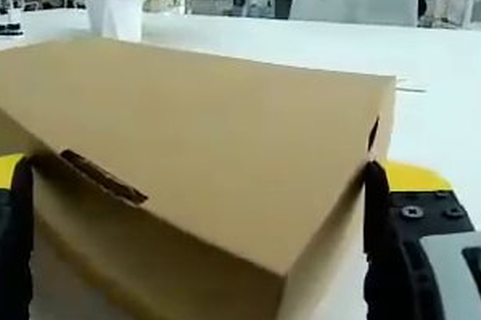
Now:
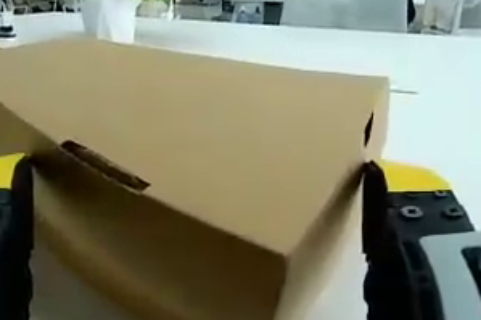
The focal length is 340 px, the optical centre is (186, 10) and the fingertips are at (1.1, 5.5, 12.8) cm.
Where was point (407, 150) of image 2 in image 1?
[411, 149]
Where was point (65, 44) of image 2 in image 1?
[70, 43]
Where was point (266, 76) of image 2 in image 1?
[271, 75]
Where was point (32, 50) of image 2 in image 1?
[38, 51]
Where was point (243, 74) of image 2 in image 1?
[249, 74]
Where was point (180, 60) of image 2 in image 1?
[186, 59]
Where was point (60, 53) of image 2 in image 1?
[65, 53]
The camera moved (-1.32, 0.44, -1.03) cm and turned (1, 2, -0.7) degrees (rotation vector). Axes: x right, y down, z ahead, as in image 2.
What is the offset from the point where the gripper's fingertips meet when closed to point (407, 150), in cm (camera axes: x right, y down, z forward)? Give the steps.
Same point in image 1: (411, 149)
Lens distortion: too large to triangulate
Depth by eye ≈ 24.0 cm
Right of the camera ≈ 20.1 cm
Down from the camera ≈ 12.7 cm
Offset = (right, down, depth) - fingertips = (20.1, 12.7, 24.0) - (1.1, 5.5, 12.8) = (19.0, 7.2, 11.2) cm
Between the fingers? no
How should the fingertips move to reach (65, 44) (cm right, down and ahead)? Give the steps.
Same point in image 1: (70, 43)
Lens distortion: small
With the camera's turn undone = (70, 43) rotated by (-1, -2, 0.7) degrees = (56, 48)
Shift in x = 56 - 65 = -9 px, too small to triangulate
Depth by eye ≈ 27.9 cm
Right of the camera ≈ -10.4 cm
Down from the camera ≈ 2.9 cm
Offset = (right, down, depth) - fingertips = (-10.4, 2.9, 27.9) - (1.1, 5.5, 12.8) = (-11.5, -2.6, 15.1) cm
Between the fingers? no
